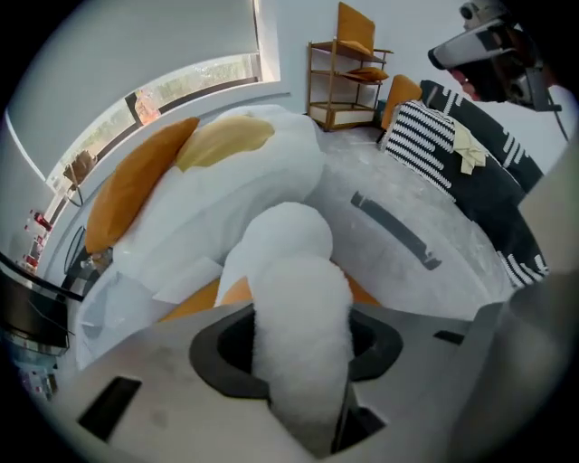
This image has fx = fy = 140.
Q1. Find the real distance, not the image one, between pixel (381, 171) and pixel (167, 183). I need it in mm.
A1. Approximately 925 mm.

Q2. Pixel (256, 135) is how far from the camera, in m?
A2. Approximately 0.329 m.

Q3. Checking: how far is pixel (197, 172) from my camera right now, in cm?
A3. Approximately 26.3 cm.

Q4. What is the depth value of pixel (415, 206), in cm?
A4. Approximately 50.8 cm.

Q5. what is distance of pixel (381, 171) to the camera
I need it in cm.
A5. Approximately 64.6 cm.

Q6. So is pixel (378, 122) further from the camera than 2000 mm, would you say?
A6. Nope.

